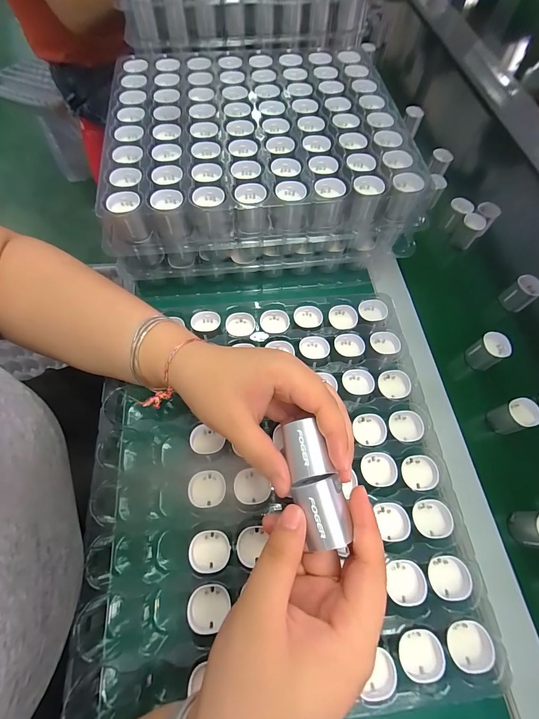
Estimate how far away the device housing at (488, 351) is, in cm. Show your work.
Edges: (465, 363), (508, 339)
Physical span ≈ 5.5 cm
Apparent span = √((508 - 465)² + (363 - 339)²) = 49 px
Focal length ≈ 320 px
Depth = focal length × physical span / apparent span = 320 × 5.5 / 49 = 35.9 cm
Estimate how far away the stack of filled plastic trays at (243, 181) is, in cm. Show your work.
Edges: (97, 183), (432, 183)
Physical span ≈ 41.5 cm
Apparent span = 432 - 97 = 335 px
Depth = focal length × physical span / apparent span = 320 × 41.5 / 335 = 39.6 cm
